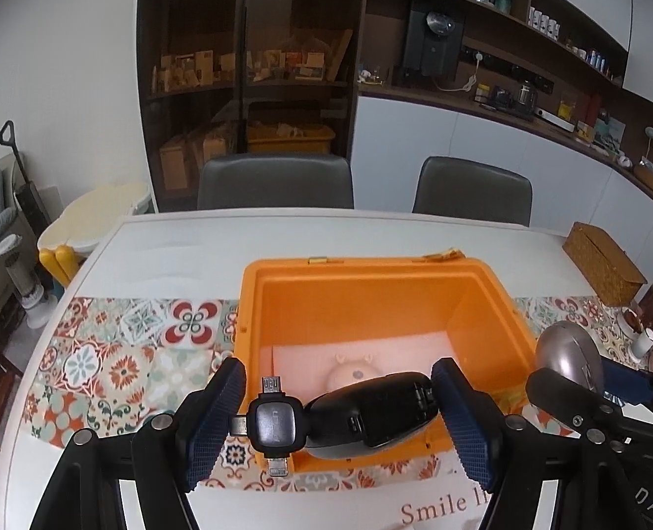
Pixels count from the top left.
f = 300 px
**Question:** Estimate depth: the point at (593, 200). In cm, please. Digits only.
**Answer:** 124.2

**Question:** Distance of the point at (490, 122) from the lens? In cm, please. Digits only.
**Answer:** 99.9

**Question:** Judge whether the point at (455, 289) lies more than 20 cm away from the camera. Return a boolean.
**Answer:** True

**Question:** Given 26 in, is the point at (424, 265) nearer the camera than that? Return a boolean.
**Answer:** True

